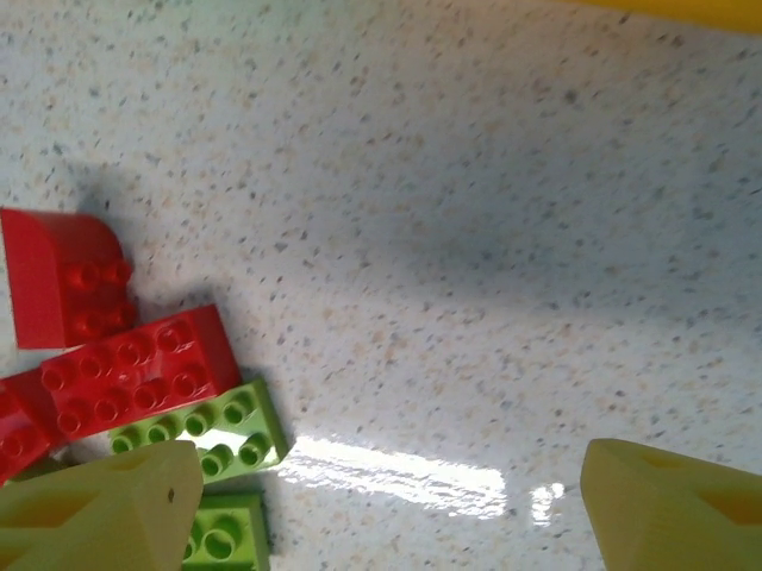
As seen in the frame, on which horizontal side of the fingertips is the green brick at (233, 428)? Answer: Left
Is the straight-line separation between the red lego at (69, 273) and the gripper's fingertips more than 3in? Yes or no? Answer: Yes
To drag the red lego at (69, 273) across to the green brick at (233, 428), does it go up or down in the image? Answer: Down
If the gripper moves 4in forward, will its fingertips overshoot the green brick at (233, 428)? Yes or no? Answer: Yes
